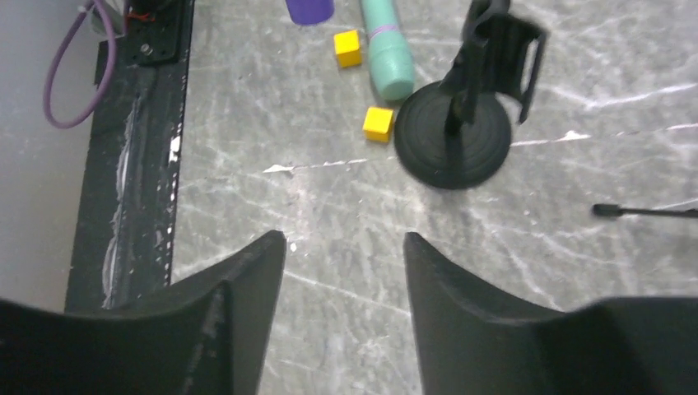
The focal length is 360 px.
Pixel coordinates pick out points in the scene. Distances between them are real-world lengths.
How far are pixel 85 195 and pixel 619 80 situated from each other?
0.59 metres

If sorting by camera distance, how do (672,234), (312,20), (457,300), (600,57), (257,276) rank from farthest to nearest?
(312,20) > (600,57) > (672,234) > (257,276) > (457,300)

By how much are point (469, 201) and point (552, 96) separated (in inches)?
5.47

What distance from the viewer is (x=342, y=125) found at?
0.39 meters

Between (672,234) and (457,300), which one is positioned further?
(672,234)

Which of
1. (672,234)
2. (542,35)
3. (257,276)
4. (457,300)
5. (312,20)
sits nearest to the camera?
(457,300)

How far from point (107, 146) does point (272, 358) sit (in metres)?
0.32

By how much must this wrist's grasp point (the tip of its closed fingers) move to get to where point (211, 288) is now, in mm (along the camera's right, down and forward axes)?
(-29, 4, -63)

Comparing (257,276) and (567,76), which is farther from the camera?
(567,76)

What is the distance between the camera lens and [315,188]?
0.37 meters

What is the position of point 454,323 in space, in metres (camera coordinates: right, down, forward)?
(0.021, 0.027, 0.074)

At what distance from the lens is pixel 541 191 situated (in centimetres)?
33.7

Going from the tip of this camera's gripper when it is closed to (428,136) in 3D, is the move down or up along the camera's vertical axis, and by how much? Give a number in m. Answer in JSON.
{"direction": "up", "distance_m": 0.078}

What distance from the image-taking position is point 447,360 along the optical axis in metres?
0.08

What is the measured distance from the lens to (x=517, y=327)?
45 millimetres

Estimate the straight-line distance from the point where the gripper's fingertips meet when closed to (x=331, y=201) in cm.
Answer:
21.9

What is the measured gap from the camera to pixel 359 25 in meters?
0.42

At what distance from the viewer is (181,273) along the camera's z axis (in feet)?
1.22

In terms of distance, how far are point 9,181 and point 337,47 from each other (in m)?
0.43

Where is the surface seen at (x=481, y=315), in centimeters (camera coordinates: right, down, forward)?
(2.3, 2.2, 6.5)

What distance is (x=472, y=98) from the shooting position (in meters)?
0.18

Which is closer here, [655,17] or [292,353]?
[292,353]

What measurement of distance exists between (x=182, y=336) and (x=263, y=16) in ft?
1.51

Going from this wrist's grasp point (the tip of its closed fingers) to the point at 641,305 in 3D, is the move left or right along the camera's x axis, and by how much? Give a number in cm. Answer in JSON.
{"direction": "right", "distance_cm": 3.3}

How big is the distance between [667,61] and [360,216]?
13.42 inches

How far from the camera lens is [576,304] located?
12.12 inches

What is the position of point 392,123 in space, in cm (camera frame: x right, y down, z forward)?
(3.7, -7.4, 36.5)
